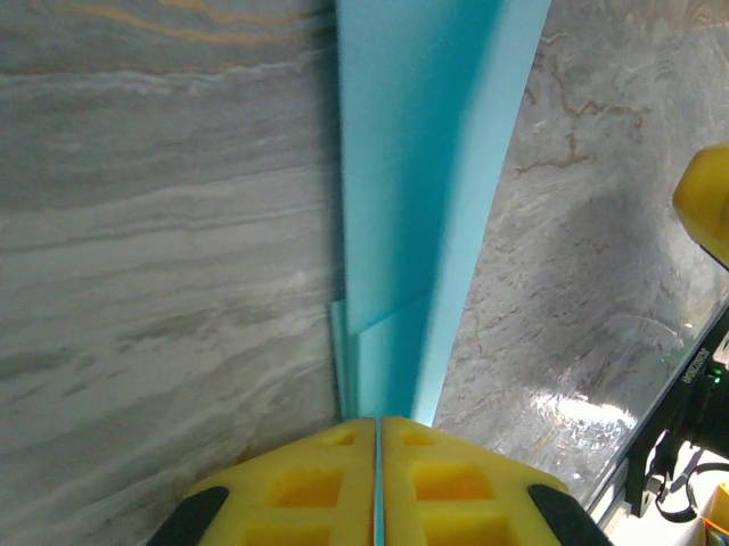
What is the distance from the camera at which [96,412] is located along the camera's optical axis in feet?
0.221

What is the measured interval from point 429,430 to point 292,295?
3.6cm

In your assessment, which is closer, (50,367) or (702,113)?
(50,367)

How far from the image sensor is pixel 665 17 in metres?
0.162

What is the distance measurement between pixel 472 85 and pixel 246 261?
0.067m

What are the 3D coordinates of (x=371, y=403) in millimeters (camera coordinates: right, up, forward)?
(0, -30, 104)

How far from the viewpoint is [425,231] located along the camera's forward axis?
105 millimetres

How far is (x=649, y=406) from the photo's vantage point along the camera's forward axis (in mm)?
286

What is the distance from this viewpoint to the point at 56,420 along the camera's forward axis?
6.4 centimetres

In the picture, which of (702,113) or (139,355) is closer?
(139,355)

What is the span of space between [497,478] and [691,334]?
32.7 cm

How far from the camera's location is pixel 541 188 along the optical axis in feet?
0.441

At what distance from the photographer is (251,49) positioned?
6.9 centimetres

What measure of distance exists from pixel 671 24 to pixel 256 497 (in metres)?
0.210

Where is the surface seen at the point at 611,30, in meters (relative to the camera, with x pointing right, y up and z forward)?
(0.076, 0.077, 0.139)

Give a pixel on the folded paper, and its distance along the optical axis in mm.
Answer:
(410, 171), 97 mm

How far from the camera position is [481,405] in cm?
14.3

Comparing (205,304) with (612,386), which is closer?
(205,304)
